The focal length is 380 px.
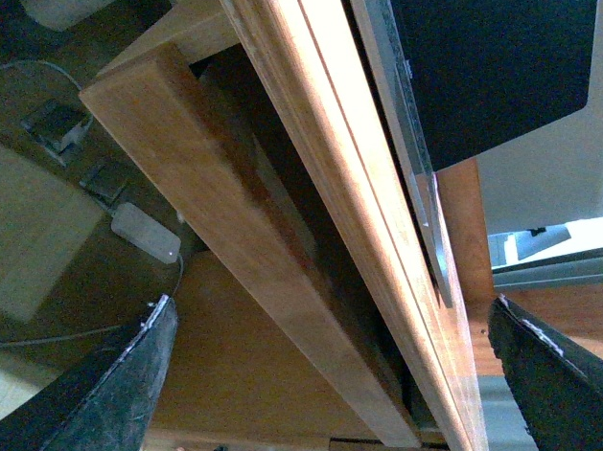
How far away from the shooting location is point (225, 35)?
144mm

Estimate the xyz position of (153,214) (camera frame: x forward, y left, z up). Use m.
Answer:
(0.976, 0.378, 0.027)

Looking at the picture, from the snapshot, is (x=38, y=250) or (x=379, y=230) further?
(x=38, y=250)

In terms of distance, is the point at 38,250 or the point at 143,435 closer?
the point at 143,435

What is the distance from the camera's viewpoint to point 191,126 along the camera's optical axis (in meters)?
0.164

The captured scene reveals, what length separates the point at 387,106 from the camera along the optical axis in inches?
8.73

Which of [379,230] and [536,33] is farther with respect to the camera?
[536,33]

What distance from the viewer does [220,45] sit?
149mm

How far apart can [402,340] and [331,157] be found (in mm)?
151

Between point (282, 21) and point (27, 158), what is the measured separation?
792 mm

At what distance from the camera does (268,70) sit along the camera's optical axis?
132 mm

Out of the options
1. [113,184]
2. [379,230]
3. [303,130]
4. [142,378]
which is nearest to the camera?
[142,378]

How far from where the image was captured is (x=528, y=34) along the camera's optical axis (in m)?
0.417

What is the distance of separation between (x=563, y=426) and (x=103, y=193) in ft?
3.009

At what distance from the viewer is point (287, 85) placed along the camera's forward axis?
0.135 metres

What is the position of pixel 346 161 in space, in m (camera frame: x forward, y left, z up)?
(0.157, -0.018, 0.026)

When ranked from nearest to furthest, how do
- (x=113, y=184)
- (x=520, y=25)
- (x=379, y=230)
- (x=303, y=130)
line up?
(x=303, y=130) < (x=379, y=230) < (x=520, y=25) < (x=113, y=184)

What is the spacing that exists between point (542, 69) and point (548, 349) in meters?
0.480

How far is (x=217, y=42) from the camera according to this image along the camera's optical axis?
0.148 metres

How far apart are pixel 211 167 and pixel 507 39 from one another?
0.398m

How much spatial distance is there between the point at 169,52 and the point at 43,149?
0.754 meters

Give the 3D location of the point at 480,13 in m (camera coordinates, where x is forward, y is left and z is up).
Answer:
(0.395, -0.185, 0.219)

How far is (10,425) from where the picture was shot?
60 mm
